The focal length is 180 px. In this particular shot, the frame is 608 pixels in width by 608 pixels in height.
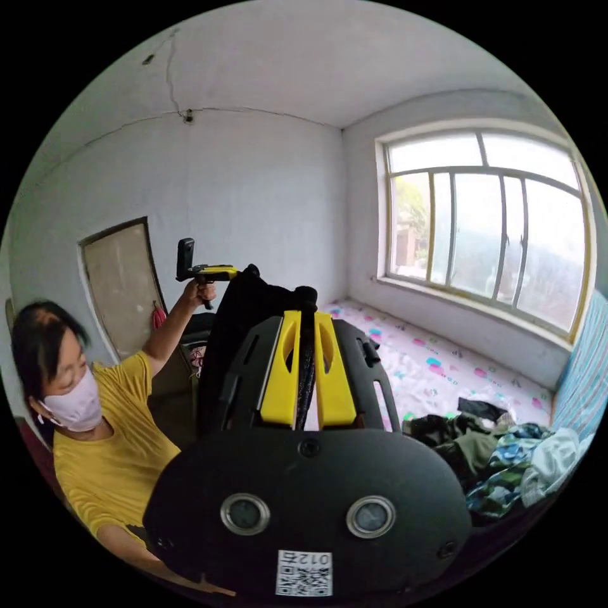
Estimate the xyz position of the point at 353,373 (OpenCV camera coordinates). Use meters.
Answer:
(0.023, 0.028, 0.074)

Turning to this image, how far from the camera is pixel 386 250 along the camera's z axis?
7.575 feet

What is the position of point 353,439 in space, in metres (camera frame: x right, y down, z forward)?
(0.016, 0.040, 0.045)

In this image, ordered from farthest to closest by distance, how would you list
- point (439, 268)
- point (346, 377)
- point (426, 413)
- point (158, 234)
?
point (439, 268)
point (158, 234)
point (426, 413)
point (346, 377)

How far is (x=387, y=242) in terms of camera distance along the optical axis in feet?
7.42

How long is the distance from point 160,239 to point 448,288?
3158mm

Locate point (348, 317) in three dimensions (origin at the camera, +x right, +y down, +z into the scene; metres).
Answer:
(0.621, 0.102, 2.323)

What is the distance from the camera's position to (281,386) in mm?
67

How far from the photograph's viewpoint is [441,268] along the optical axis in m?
1.75

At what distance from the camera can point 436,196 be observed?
1.48 meters

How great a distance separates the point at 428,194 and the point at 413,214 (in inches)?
13.03

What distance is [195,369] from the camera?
132.0 cm

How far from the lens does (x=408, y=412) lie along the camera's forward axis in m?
0.97

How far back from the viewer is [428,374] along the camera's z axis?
49.18 inches

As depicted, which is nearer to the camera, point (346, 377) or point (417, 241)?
point (346, 377)

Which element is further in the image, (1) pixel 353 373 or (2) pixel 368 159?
(2) pixel 368 159

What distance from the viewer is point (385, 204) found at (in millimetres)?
2017

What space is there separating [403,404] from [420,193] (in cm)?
231.0

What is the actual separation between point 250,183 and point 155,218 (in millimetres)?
1038

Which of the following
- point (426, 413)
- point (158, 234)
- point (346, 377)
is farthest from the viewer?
point (158, 234)

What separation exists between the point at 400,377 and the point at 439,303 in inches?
42.28

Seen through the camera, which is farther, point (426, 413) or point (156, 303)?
point (156, 303)

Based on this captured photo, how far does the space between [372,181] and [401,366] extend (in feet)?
7.41
